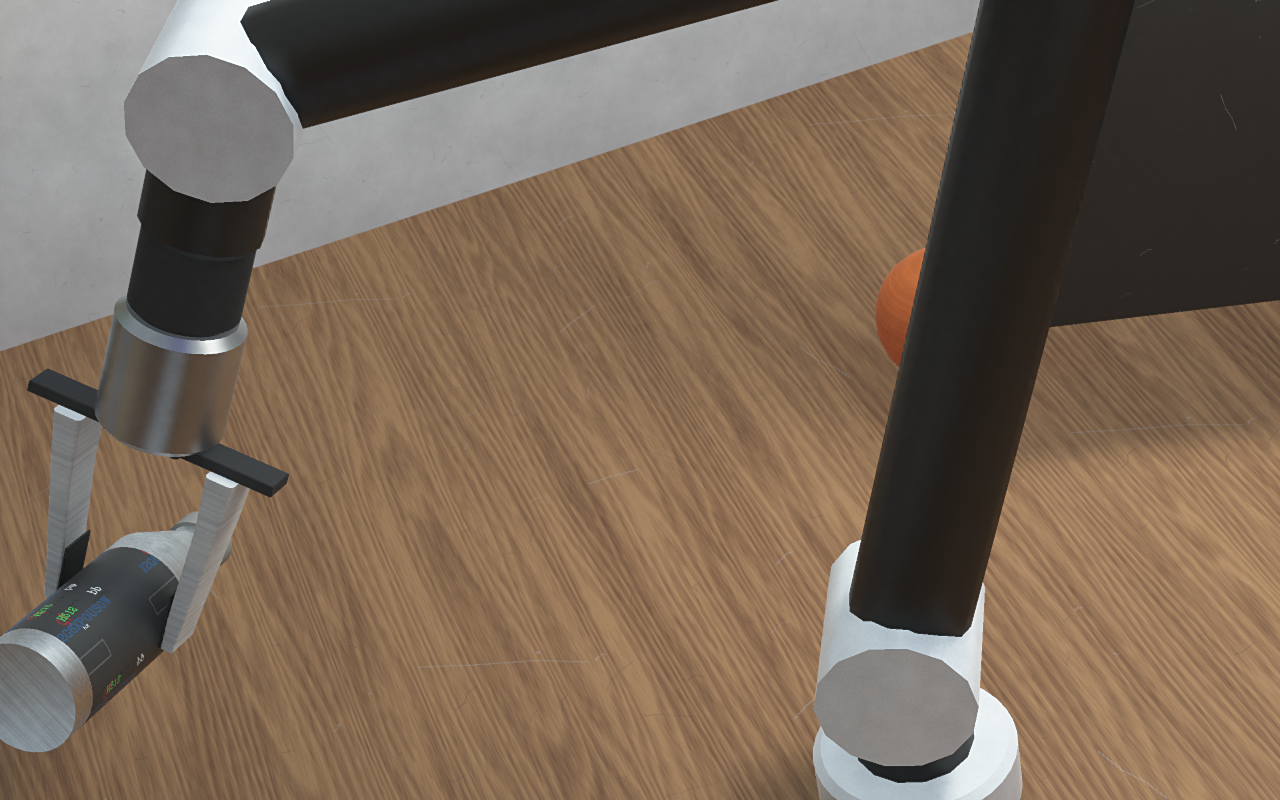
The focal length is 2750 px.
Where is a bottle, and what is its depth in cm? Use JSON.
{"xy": [89, 637], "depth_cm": 122.6}
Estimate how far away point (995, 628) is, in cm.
137.3
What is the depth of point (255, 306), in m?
1.714
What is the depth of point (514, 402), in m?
1.589
